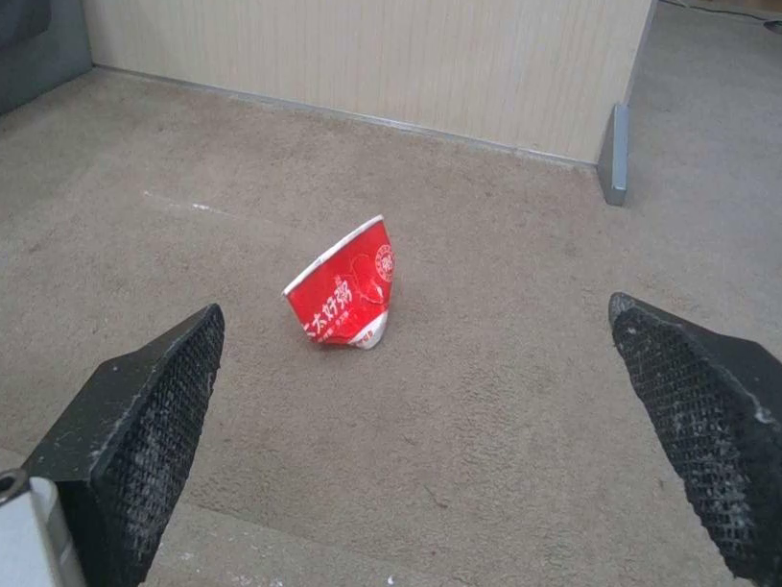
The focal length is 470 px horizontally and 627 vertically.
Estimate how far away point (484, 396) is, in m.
0.547
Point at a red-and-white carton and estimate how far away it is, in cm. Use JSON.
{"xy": [343, 291], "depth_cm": 57.5}
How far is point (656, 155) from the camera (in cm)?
109.3
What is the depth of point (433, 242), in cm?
74.4
